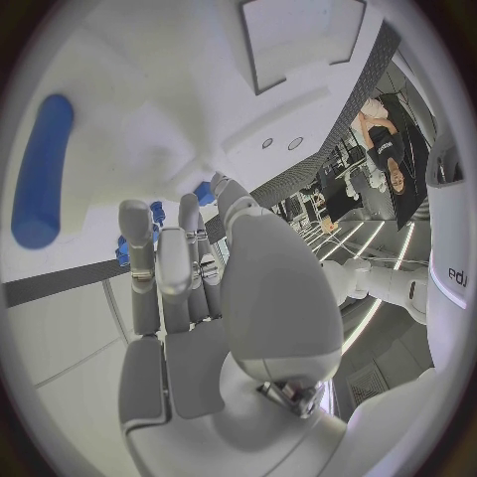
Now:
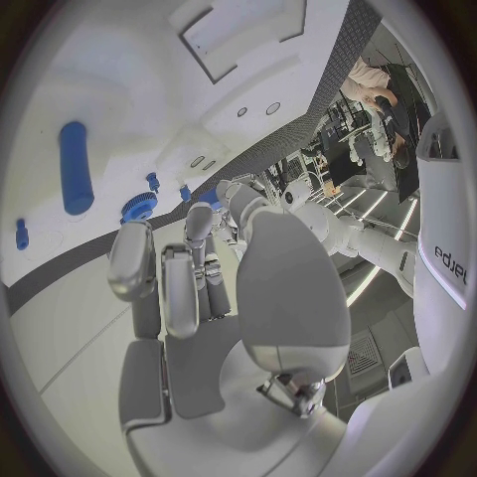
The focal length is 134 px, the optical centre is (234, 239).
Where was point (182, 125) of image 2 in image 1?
[201, 148]
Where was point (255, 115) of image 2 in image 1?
[278, 149]
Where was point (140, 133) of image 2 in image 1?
[150, 146]
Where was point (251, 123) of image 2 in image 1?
[272, 158]
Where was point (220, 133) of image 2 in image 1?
[239, 165]
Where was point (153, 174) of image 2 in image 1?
[159, 203]
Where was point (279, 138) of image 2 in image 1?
[289, 177]
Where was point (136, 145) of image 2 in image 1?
[143, 162]
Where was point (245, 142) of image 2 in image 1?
[260, 179]
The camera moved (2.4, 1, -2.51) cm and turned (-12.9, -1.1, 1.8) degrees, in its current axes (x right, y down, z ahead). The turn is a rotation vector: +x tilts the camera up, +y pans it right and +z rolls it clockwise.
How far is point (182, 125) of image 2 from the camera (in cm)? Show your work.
Match in image 1: (201, 148)
Lens distortion: too large to triangulate
Depth ≈ 10.9 cm
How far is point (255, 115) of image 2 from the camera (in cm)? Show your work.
Match in image 1: (278, 149)
Lens distortion: too large to triangulate
Depth ≈ 14.2 cm
